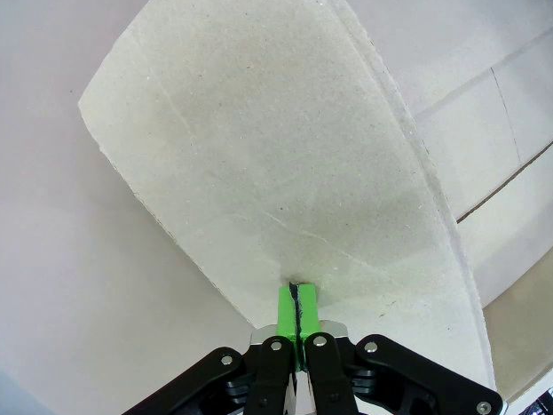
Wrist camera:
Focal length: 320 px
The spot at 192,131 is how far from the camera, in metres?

0.123 m

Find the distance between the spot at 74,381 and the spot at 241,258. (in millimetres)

291 mm

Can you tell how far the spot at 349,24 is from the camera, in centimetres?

8.7 cm

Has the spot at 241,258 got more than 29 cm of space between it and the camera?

no

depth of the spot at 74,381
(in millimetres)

268 mm

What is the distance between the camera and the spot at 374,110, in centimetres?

9.8 cm

